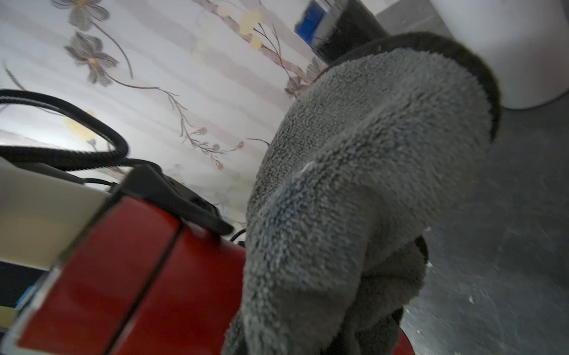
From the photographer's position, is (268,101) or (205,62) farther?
(268,101)

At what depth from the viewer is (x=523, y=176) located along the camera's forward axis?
0.206 metres

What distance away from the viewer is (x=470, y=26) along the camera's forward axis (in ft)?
0.586

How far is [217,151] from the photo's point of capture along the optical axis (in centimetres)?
68.5

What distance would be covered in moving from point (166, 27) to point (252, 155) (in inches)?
16.65

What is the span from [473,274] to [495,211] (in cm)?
6.6

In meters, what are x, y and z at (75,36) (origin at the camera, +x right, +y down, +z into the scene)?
(-0.550, -0.325, 0.513)

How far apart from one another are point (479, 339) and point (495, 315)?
26 mm

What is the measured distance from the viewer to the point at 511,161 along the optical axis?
219mm

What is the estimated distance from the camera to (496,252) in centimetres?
20.0

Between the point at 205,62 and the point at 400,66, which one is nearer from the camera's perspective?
the point at 400,66

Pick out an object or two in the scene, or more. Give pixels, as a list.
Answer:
- grey fluffy cloth [353,184]

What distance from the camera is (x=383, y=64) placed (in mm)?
69

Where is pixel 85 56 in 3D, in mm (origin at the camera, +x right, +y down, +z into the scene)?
(-538, -285, 528)

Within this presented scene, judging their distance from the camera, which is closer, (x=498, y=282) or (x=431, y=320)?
(x=498, y=282)

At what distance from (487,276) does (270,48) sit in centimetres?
71.6

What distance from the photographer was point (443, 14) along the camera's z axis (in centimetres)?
18.3

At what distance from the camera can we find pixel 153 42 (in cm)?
56.5
